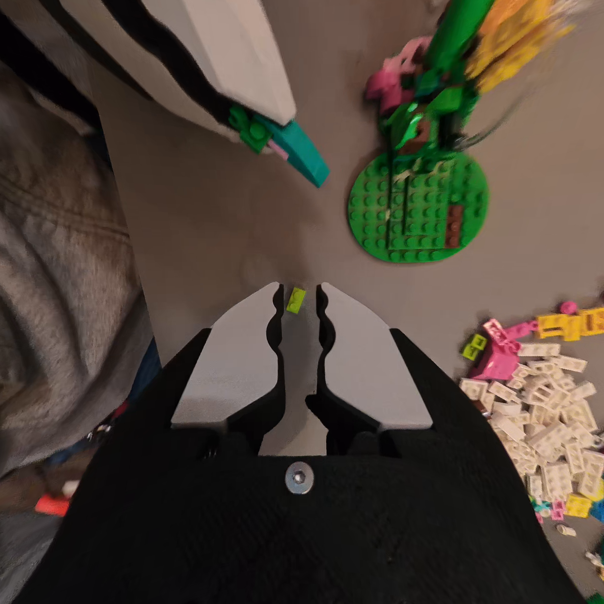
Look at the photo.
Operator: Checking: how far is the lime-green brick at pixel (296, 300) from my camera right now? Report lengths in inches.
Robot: 6.5 inches
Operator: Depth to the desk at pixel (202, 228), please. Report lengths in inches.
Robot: 6.4 inches
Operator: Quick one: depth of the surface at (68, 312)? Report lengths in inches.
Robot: 7.5 inches
